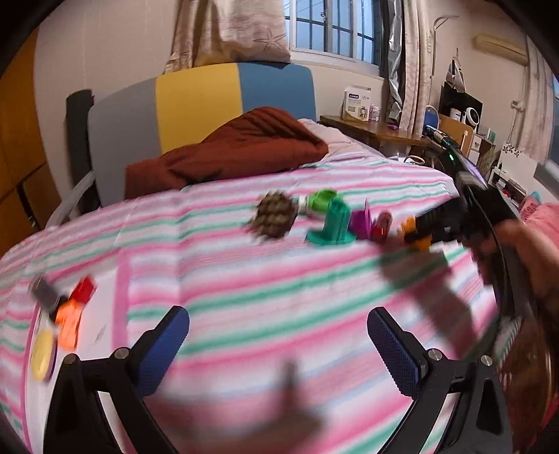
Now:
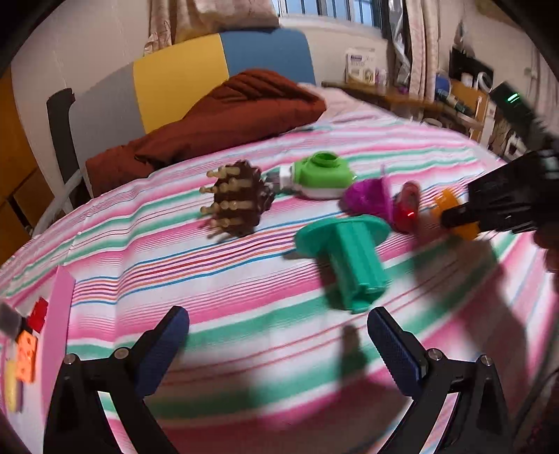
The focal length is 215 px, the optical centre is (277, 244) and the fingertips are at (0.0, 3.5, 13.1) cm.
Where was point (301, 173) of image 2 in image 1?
[313, 202]
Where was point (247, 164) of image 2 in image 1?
[285, 194]
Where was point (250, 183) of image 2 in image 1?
[288, 207]
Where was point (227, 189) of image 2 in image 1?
[273, 208]
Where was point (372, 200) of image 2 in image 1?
[358, 224]
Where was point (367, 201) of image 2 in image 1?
[354, 224]
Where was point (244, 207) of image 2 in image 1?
[281, 221]
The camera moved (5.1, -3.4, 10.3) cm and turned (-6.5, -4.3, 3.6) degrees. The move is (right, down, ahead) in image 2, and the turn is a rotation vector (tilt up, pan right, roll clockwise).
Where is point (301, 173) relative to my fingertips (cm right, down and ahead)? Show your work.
Match in image 1: (313, 202)
Lens distortion: small
Without the rotation = (313, 202) rotated by (6.5, 4.3, -3.6) degrees = (328, 172)
Shift in x = 328 − 301 = 27 px
Pixels from centre = 328 − 277 = 51 px
Depth = (focal length × move right − pixels from centre × move ahead) ÷ shift = (215 × 5.1 − 51 × 10.3) ÷ 27 = (1096.5 − 525.3) ÷ 27 = 571.2 ÷ 27 = 21.2 cm
Right of the camera ≈ 2.5 cm
Down from the camera ≈ -7.3 cm
Offset = (right, down, depth) − fingertips = (2.5, -7.3, 21.2) − (0.0, 3.5, 13.1) = (2.5, -10.8, 8.1) cm
If I closed now, would that point be between the fingertips? no
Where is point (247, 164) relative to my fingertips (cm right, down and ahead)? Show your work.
Match in image 1: (285, 194)
Lens distortion: small
Without the rotation = (285, 194) rotated by (6.5, 4.3, -3.6) degrees = (298, 166)
Shift in x = 298 − 247 = 51 px
Pixels from centre = 298 − 277 = 21 px
Depth = (focal length × move right − pixels from centre × move ahead) ÷ shift = (215 × 5.1 − 21 × 10.3) ÷ 51 = (1096.5 − 216.3) ÷ 51 = 880.2 ÷ 51 = 17.3 cm
Right of the camera ≈ -2.5 cm
Down from the camera ≈ -6.8 cm
Offset = (right, down, depth) − fingertips = (-2.5, -6.8, 17.3) − (0.0, 3.5, 13.1) = (-2.5, -10.3, 4.2) cm
If I closed now, would that point be between the fingertips? no
